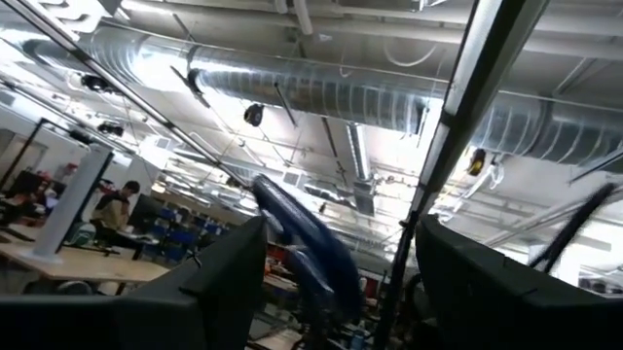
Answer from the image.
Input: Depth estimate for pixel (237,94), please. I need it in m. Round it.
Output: The camera is 3.06 m from pixel (237,94).
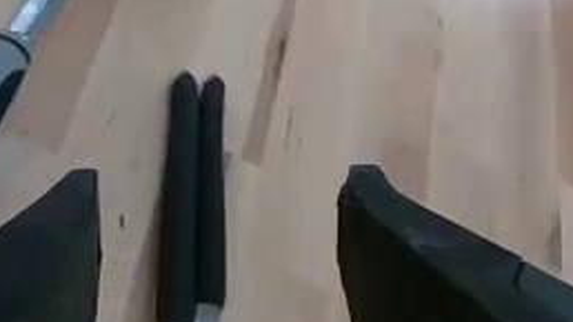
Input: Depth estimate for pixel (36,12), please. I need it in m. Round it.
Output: The camera is 0.28 m from pixel (36,12).
